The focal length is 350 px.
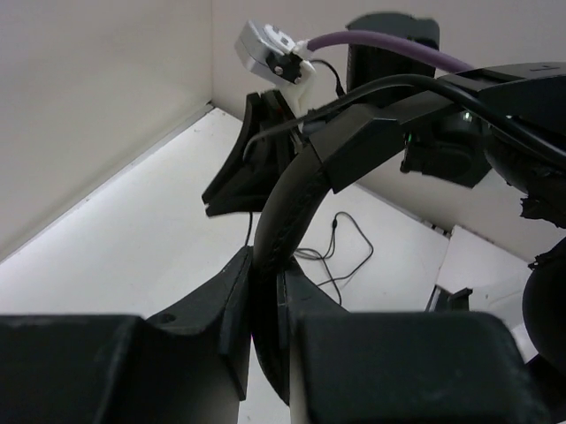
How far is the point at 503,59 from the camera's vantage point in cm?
58.4

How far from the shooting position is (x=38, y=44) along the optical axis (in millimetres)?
498

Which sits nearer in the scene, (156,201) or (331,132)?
(331,132)

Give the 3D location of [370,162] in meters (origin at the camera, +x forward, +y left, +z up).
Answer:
(0.104, -0.026, 0.017)

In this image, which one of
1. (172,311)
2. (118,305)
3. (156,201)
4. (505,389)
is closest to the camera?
(505,389)

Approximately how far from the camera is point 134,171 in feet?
2.56

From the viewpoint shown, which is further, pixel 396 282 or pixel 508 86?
pixel 396 282

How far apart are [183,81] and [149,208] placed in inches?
12.83

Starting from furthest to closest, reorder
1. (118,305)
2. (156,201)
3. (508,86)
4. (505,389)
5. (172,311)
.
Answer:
(156,201) → (118,305) → (508,86) → (172,311) → (505,389)

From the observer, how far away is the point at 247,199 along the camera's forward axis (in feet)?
1.11

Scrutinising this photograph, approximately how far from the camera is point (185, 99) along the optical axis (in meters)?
0.87

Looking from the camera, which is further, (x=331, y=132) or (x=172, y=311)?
(x=331, y=132)

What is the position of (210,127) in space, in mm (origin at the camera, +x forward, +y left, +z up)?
(907, 195, 235)

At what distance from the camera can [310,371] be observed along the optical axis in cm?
3.2

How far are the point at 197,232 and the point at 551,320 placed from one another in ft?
2.09

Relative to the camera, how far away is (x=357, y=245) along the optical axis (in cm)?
76.7

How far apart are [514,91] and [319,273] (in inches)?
24.73

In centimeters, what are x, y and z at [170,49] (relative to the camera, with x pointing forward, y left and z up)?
(73.5, 24.6, 35.8)

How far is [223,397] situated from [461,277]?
31.74 inches

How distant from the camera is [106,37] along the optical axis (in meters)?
0.59

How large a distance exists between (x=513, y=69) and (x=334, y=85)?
0.71 m

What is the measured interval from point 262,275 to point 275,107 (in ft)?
0.71

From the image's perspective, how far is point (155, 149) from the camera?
829mm
